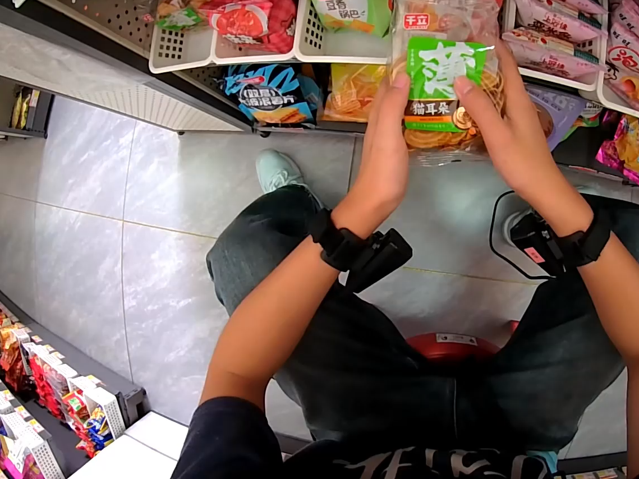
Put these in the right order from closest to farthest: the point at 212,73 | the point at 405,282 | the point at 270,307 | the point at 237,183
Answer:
the point at 270,307 < the point at 212,73 < the point at 405,282 < the point at 237,183

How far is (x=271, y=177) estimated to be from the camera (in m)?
0.842

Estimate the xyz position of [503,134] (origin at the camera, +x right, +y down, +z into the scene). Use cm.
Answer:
(13.3, -7.9, 22.1)

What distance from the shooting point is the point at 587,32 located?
242 millimetres

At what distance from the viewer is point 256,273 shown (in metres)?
0.368

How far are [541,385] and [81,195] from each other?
62.52 inches

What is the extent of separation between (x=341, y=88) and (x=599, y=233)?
21.49 inches

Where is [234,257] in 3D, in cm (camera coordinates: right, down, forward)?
(-9.4, 1.9, 36.9)

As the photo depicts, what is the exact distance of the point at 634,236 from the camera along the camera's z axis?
10.31 inches

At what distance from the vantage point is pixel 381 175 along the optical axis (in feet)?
0.845

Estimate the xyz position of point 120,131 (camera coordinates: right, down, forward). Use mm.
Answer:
(-776, -388, 1097)

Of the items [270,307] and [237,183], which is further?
[237,183]

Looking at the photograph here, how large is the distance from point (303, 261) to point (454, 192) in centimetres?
67.1

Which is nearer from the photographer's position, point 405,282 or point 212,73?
point 212,73

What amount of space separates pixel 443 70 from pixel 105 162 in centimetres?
131.2

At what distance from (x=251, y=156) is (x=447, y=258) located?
0.604 m

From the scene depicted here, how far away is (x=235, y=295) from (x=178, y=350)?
887 mm

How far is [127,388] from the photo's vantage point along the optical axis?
3.677 feet

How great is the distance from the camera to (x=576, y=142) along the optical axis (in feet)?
1.919

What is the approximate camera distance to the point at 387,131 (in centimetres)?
24.3

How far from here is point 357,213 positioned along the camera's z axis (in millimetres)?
280

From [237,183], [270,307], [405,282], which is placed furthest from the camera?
[237,183]
